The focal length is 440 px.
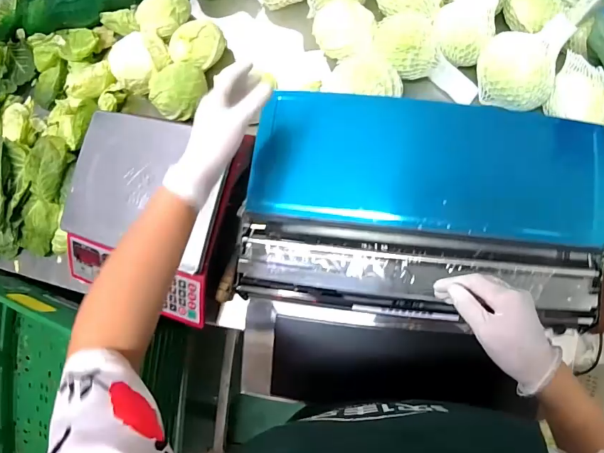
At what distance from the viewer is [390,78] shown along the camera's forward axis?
647mm

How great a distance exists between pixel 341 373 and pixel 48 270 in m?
0.654

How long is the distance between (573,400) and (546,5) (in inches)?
24.72

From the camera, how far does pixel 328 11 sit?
0.694 meters

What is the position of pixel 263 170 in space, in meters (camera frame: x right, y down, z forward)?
(-0.052, -0.075, 0.583)

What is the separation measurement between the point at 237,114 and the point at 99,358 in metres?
0.277

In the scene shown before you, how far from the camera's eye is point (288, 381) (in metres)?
0.616

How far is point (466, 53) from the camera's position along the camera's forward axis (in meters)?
0.649

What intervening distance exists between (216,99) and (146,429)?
0.335 meters

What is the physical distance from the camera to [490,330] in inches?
14.37

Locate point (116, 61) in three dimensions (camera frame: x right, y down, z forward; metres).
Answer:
(-0.361, -0.308, 0.739)

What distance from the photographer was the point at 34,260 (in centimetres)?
82.9

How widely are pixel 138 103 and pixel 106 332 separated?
0.600 meters

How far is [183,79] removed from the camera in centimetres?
71.5

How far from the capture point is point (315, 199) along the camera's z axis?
0.570 metres

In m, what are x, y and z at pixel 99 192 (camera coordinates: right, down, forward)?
(-0.348, -0.055, 0.695)

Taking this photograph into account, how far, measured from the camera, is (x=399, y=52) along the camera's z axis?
648mm
